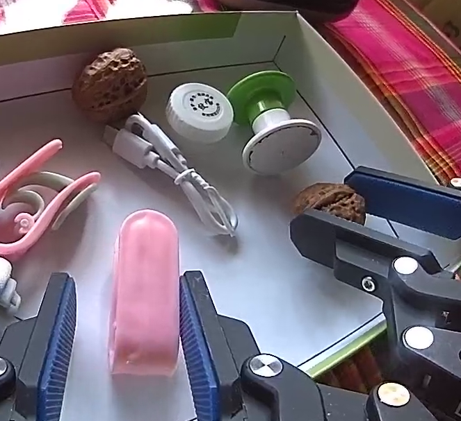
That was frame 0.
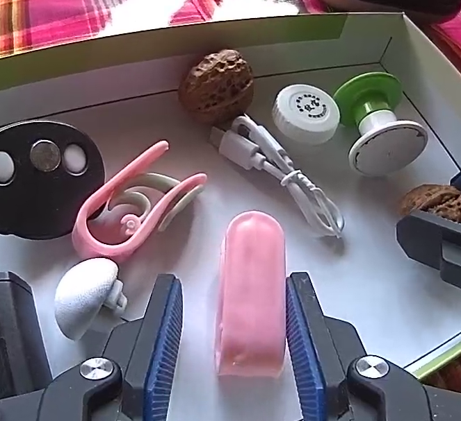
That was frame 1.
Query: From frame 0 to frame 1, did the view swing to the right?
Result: no
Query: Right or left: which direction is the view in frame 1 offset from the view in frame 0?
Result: left
